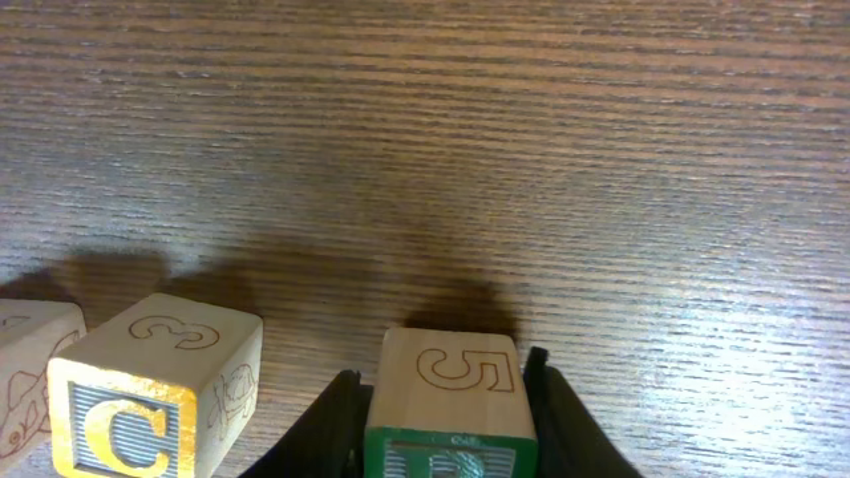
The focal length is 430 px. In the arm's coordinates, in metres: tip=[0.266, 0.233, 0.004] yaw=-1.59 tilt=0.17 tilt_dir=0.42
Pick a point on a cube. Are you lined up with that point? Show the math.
Cube: at (43, 325)
Going straight down, the gripper lands at: (420, 395)
Error right in the image ≈ -0.090 m
Error up in the image ≈ 0.011 m
Image right, in the arm's axes = (cos(yaw), sin(yaw)) = (cos(-1.59), sin(-1.59)) = (-0.019, -1.000)
Image up, in the arm's axes = (-sin(yaw), cos(yaw)) = (1.000, -0.019)
Move = error right × image right + error up × image up = -0.090 × (-0.019, -1.000) + 0.011 × (1.000, -0.019) = (0.013, 0.090) m
New position = tip + move = (0.266, 0.233) + (0.013, 0.090) = (0.279, 0.323) m
Length of the move = √(0.013² + 0.090²) = 0.091 m
Lined up (within 0.02 m)? 0.091 ≥ 0.02, so no
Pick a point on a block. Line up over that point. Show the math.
Block: at (152, 384)
Going straight down, the gripper lands at: (420, 395)
Error right in the image ≈ -0.050 m
Error up in the image ≈ 0.010 m
Image right, in the arm's axes = (cos(yaw), sin(yaw)) = (cos(-1.59), sin(-1.59)) = (-0.019, -1.000)
Image up, in the arm's axes = (-sin(yaw), cos(yaw)) = (1.000, -0.019)
Move = error right × image right + error up × image up = -0.050 × (-0.019, -1.000) + 0.010 × (1.000, -0.019) = (0.011, 0.050) m
New position = tip + move = (0.266, 0.233) + (0.011, 0.050) = (0.277, 0.283) m
Length of the move = √(0.011² + 0.050²) = 0.051 m
Lined up before the move (within 0.02 m)? 0.051 ≥ 0.02, so no
